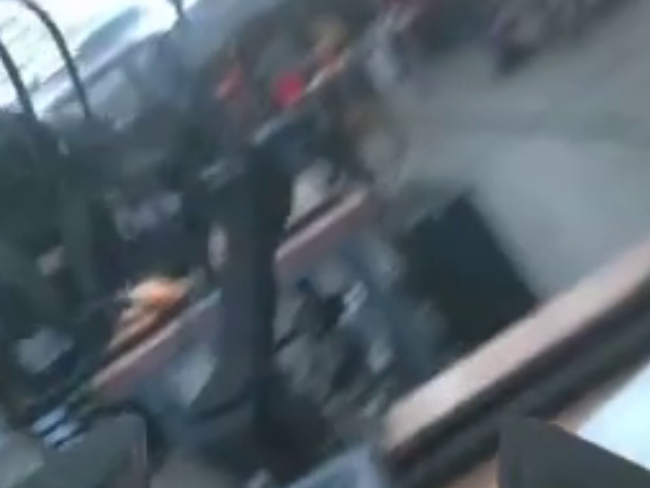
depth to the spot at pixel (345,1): 462.8 centimetres
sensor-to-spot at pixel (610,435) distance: 52.4 centimetres
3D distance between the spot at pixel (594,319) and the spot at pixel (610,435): 20.6 centimetres
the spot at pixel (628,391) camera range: 54.9 centimetres
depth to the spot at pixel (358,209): 193.3 centimetres
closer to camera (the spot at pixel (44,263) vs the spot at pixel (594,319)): The spot at pixel (44,263)
